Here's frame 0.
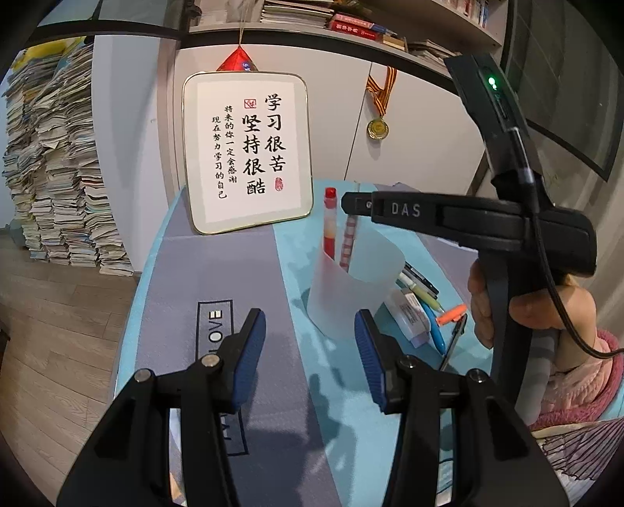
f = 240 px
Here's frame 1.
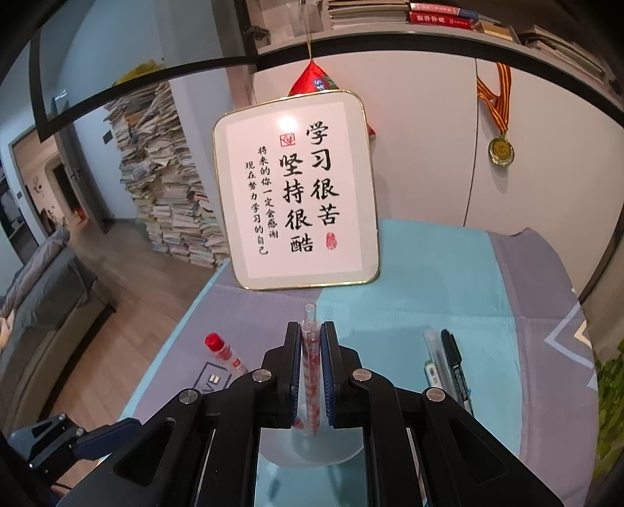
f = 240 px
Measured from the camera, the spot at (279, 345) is 25.7 cm away.
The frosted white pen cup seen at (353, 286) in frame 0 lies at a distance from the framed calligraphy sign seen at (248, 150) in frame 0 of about 25.0 cm.
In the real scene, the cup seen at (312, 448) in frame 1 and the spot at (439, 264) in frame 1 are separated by 27.6 cm, point to point.
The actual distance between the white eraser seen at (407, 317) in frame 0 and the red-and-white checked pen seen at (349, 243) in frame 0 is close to 12.1 cm.
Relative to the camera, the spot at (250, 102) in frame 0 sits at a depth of 28.9 cm.
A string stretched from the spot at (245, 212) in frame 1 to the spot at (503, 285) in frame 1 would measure 36.0 cm.
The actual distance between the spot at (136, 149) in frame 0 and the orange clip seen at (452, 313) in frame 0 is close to 78.3 cm.
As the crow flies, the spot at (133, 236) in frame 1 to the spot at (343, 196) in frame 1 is 232.1 cm.
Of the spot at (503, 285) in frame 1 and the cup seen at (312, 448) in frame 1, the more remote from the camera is the spot at (503, 285) in frame 1.
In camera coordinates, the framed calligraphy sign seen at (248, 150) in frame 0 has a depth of 31.2 cm.
